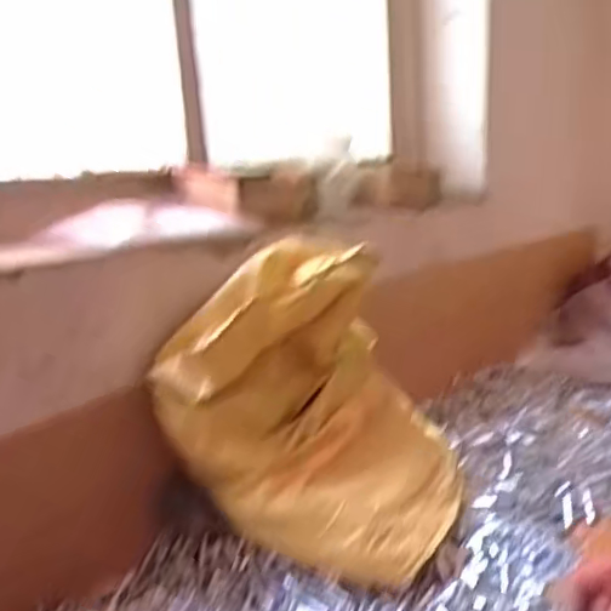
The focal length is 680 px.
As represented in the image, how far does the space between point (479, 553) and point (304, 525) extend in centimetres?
24.1

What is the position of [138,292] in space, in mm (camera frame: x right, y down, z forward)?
(-192, -14, 788)

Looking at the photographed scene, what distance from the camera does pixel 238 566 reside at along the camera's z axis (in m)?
0.810

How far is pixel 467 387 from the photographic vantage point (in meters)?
1.479

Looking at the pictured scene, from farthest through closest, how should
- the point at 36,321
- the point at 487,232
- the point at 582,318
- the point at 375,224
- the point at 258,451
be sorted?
the point at 582,318 > the point at 487,232 > the point at 375,224 > the point at 258,451 > the point at 36,321

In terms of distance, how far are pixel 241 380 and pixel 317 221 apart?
0.515m

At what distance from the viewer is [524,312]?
1.624 meters

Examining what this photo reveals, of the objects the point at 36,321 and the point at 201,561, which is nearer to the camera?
the point at 36,321

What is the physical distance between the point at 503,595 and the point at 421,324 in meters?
0.770

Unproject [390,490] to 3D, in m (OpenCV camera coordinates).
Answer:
(0.104, 0.225, 0.819)

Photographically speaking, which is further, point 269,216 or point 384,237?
point 384,237

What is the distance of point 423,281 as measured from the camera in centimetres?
146.1

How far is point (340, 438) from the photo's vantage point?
846 mm

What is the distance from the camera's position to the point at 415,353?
1.521 meters

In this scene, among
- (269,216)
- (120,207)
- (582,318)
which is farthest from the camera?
(582,318)

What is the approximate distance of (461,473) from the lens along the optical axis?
948 mm

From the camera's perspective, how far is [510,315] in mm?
1611

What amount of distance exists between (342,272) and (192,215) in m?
0.278

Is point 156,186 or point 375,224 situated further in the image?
point 375,224

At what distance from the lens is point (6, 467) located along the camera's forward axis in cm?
68.7

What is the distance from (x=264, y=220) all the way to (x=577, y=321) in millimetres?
1238

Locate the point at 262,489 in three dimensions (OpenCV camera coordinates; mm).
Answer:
(-49, 211, 775)

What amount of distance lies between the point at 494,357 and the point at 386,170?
574 mm
